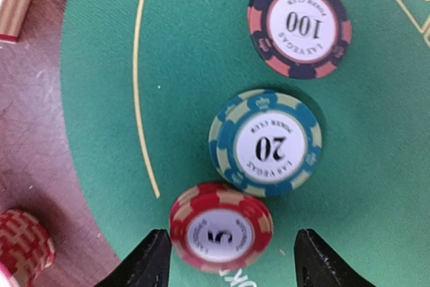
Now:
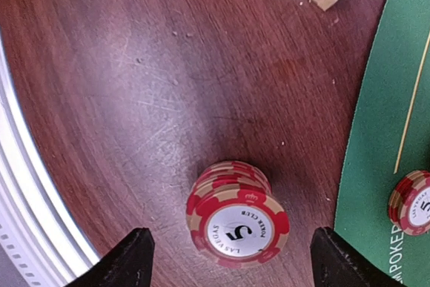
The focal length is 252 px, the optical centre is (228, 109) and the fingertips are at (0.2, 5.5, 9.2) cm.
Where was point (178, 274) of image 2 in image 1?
out of view
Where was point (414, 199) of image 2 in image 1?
[187, 232]
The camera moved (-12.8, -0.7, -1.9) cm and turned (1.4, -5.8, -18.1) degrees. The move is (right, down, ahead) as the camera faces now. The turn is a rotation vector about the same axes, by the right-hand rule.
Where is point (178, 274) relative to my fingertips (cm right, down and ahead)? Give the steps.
In image 1: out of view, so can't triangulate
Depth ≈ 14.1 cm
Right of the camera ≈ -3.3 cm
Down from the camera ≈ 11.0 cm
Offset = (right, down, depth) − fingertips = (-3.3, 11.0, 14.1) − (0.2, 5.5, 9.2) = (-3.5, 5.5, 4.9) cm
Between the fingers? no
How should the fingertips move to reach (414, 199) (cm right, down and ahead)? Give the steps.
In image 1: (187, 232)
Lens distortion: too large to triangulate
Depth ≈ 11.0 cm
Right of the camera ≈ 10.6 cm
Down from the camera ≈ 5.1 cm
Offset = (right, down, depth) − fingertips = (10.6, 5.1, 11.0) − (0.2, 5.5, 9.2) = (10.4, -0.4, 1.8) cm
Between the fingers? no
